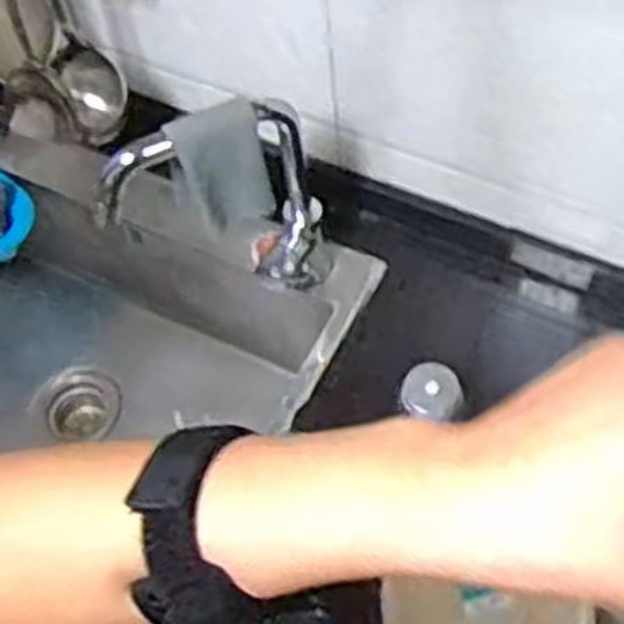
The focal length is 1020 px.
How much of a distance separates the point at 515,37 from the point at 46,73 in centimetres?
49.3

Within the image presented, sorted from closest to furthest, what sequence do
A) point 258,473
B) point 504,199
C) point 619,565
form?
point 619,565 < point 258,473 < point 504,199

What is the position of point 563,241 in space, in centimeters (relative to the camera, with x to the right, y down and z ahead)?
(27.1, -7.6, 108.5)

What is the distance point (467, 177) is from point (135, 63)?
0.435m

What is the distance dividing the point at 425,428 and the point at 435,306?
0.834 metres

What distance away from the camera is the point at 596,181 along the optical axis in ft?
3.294

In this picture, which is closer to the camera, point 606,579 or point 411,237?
point 606,579

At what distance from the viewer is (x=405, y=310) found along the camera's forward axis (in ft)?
3.803

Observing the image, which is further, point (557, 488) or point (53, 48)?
point (53, 48)

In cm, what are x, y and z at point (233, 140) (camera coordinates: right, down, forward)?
(-7.1, -15.6, 91.5)

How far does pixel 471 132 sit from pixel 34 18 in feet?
1.569

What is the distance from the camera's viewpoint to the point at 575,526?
0.294 metres

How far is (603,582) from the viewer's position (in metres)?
0.293

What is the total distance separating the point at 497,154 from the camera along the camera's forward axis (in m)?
1.049

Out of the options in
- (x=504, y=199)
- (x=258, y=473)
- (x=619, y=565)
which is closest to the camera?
(x=619, y=565)

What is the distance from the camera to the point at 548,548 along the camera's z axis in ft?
0.976

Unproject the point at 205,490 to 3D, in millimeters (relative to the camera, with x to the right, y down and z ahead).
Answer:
(-33, 55, 332)

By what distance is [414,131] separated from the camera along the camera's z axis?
107.3cm

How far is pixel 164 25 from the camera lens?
1.150 metres

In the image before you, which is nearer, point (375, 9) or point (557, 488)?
point (557, 488)

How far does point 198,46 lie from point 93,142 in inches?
6.41

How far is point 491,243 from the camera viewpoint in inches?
45.41

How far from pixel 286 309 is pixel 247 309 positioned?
52mm
